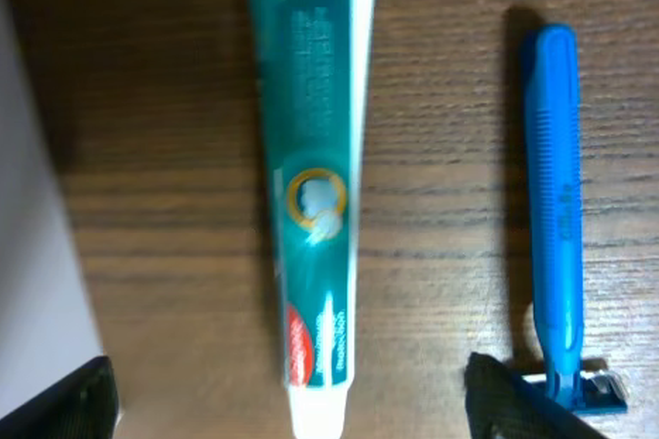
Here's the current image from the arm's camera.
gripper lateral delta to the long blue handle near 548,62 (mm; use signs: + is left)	-65
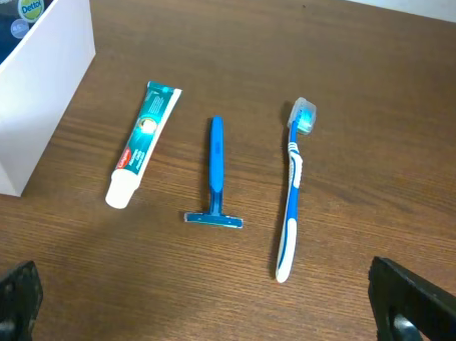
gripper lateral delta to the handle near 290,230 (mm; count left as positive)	-69
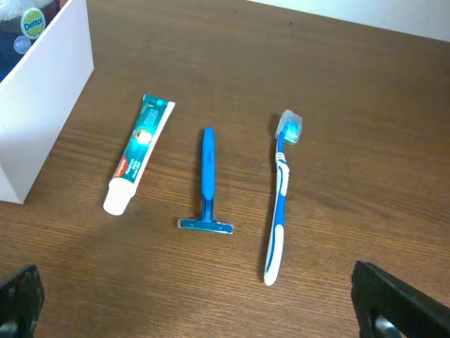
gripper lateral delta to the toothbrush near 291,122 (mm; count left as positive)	-106
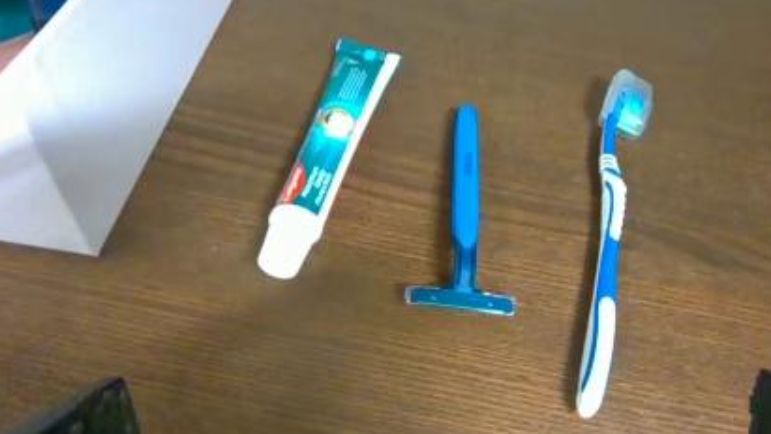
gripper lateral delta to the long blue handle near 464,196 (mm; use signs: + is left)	-15
